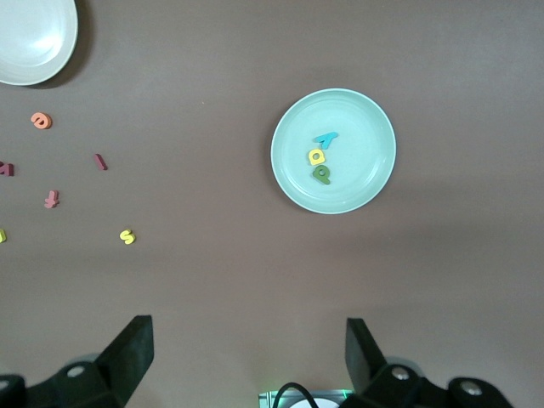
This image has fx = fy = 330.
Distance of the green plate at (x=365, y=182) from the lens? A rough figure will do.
55 cm
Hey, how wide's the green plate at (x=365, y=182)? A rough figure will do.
20 cm
